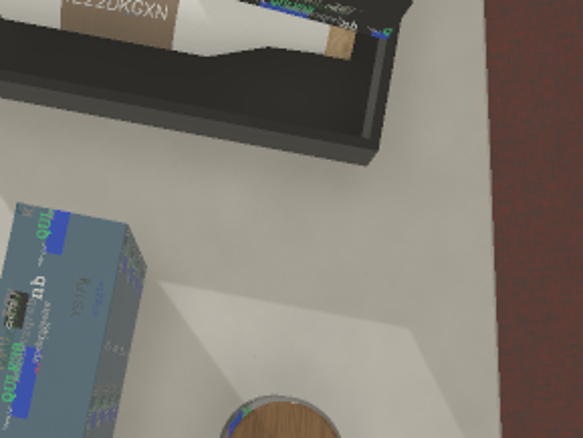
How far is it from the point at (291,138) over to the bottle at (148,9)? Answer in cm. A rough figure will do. 12
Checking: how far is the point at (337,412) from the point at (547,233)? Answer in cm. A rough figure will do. 80
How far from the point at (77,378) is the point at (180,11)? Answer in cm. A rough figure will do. 34
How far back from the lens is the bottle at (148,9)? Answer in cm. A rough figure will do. 106
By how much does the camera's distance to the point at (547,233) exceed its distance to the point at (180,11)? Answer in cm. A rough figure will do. 80
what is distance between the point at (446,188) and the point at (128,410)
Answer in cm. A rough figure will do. 26
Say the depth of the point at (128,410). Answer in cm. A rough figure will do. 110
